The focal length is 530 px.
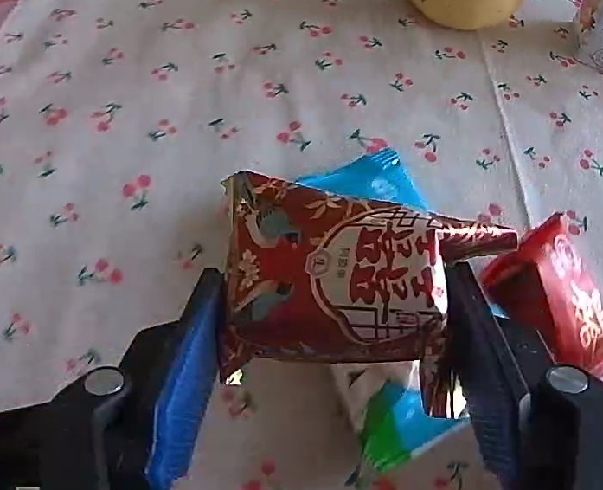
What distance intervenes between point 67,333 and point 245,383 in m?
0.071

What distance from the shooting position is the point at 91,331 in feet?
0.625

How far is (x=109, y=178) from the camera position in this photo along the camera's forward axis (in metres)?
0.223

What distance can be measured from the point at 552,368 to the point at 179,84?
0.744 feet

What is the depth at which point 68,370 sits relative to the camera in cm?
18.2

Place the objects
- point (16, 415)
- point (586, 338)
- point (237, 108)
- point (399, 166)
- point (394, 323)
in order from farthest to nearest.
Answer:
point (237, 108)
point (399, 166)
point (586, 338)
point (394, 323)
point (16, 415)

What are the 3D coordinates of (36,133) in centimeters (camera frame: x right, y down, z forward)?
(-13.0, -4.9, 23.2)

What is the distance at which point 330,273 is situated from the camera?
0.341 ft

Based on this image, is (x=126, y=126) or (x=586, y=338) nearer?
(x=586, y=338)

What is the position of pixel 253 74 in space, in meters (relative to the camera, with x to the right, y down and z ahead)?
(-0.025, -0.086, 0.260)

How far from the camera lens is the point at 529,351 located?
0.082m

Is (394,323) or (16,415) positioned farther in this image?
(394,323)

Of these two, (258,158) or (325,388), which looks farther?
(258,158)

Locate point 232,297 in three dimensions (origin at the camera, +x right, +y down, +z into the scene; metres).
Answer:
(-0.014, 0.011, 0.106)

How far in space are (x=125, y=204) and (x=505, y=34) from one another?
9.51 inches

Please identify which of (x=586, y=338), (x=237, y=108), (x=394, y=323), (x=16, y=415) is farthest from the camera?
(x=237, y=108)

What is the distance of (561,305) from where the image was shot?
18.2cm

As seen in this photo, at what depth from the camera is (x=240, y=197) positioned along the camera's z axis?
0.121 metres

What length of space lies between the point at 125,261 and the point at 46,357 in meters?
0.051

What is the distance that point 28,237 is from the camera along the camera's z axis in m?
0.206

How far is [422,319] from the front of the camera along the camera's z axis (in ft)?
0.320

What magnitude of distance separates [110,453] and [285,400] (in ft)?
0.399

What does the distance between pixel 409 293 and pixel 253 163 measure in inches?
5.80
